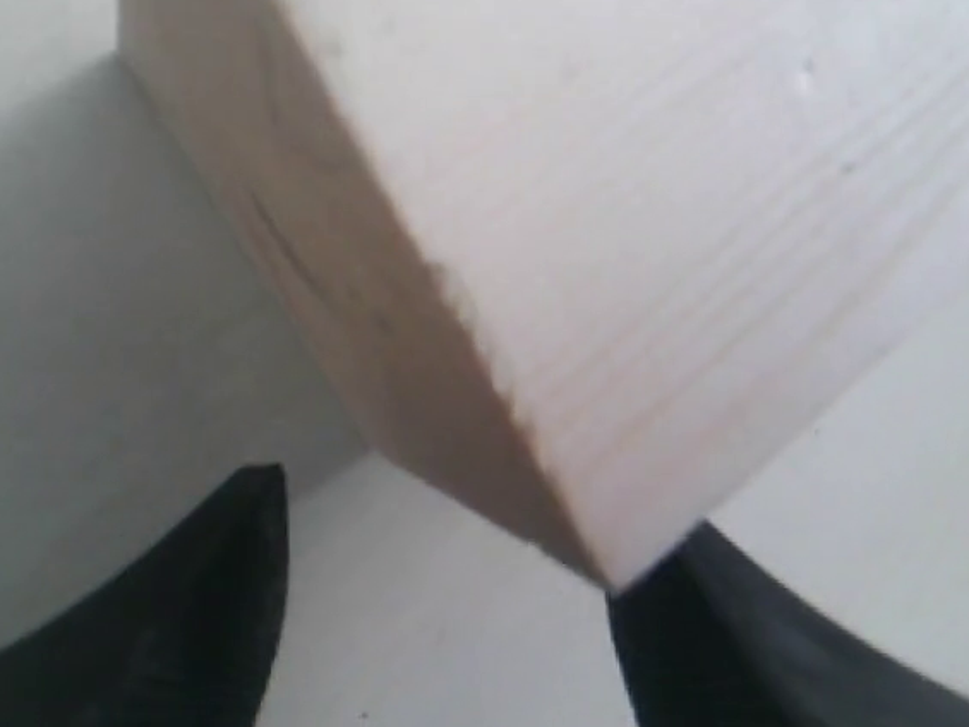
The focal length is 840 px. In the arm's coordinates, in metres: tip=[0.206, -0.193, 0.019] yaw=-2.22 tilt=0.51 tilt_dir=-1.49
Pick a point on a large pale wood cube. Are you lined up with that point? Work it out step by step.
Large pale wood cube: at (592, 203)
Spot straight below the gripper: (384, 478)
Gap right in the image ≈ -0.009 m (as if seen from straight overhead; perspective puts the point's pixel right of the landing spot)
Gap up in the image ≈ 0.041 m
Image right, in the arm's axes = (cos(yaw), sin(yaw)) = (cos(-2.22), sin(-2.22)) = (-0.605, -0.797)
Image up, in the arm's axes = (-sin(yaw), cos(yaw)) = (0.797, -0.605)
Move = gap right × image right + gap up × image up = -0.009 × (-0.605, -0.797) + 0.041 × (0.797, -0.605) = (0.038, -0.018) m
Target = tip + move = (0.206, -0.193) + (0.038, -0.018) = (0.244, -0.211) m
Length of the move = √(0.038² + (-0.018)²) = 0.042 m
Lined up (within 0.02 m)? 0.042 ≥ 0.02, so no
